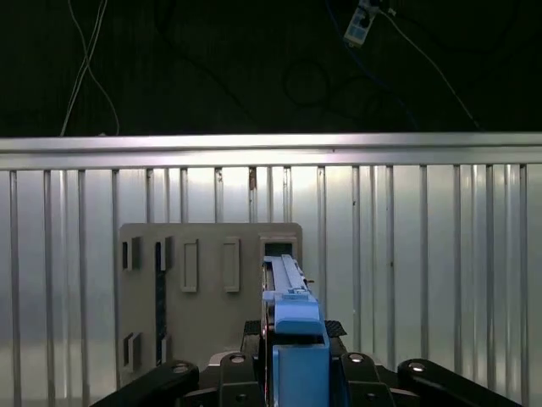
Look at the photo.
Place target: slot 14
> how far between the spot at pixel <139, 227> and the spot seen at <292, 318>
30.6 cm.
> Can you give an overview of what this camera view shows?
A gripper with black parts reaches in from the bottom, next to a light blue object. Beyond it, a flat grey plate with raised rectangular pieces rests on a ribbed metal surface. Past the metal edge, the background is dark, with a few loose cables.
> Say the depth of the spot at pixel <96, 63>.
122.8 cm.
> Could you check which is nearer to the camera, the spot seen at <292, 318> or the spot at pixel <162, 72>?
The spot seen at <292, 318>.
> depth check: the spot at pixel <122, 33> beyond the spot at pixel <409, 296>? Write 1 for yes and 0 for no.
1
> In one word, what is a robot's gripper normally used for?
Grasping
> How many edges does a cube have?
A cube has twelve edges.
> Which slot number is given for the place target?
Slot 14
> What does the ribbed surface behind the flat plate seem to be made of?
Silvery metal, likely aluminium
